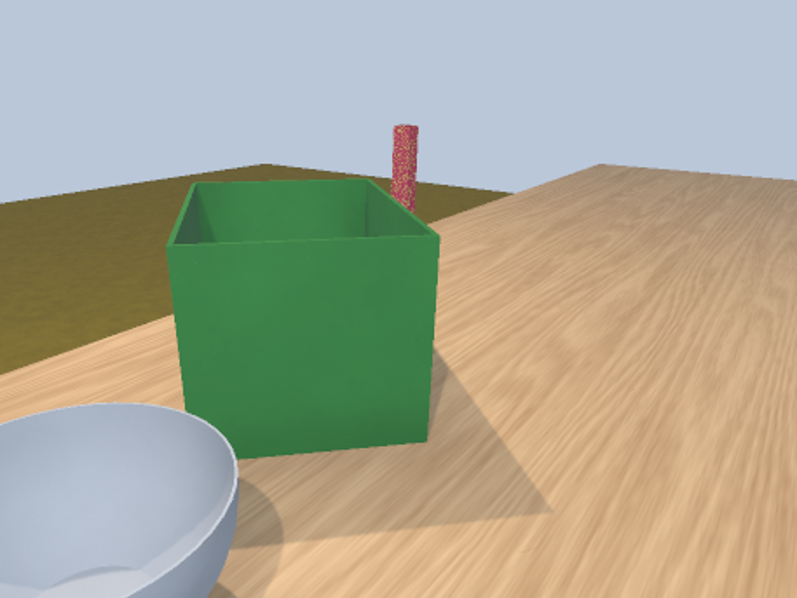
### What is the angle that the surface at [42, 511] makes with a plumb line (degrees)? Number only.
34

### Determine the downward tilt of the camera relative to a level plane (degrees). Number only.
20

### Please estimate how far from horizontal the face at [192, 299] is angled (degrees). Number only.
90

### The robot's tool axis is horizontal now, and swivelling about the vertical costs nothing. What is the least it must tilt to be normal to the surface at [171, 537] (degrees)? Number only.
42

